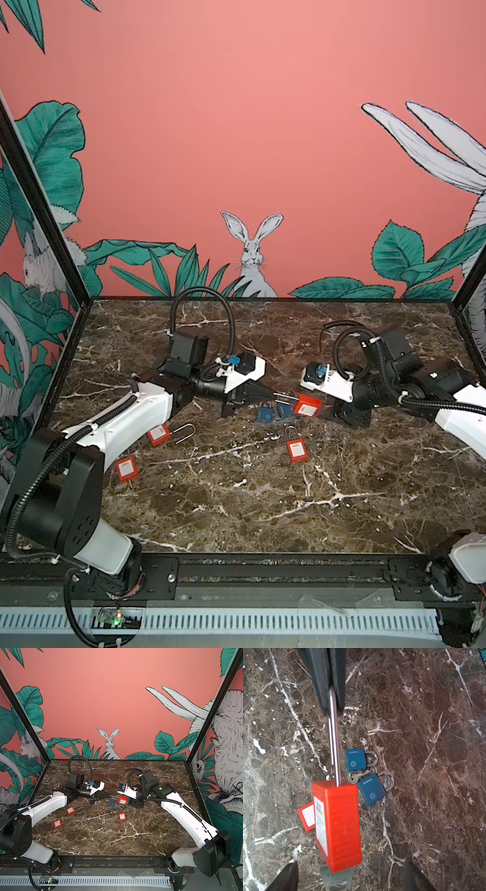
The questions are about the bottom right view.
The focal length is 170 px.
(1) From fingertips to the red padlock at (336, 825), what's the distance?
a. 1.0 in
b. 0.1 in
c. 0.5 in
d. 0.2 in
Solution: a
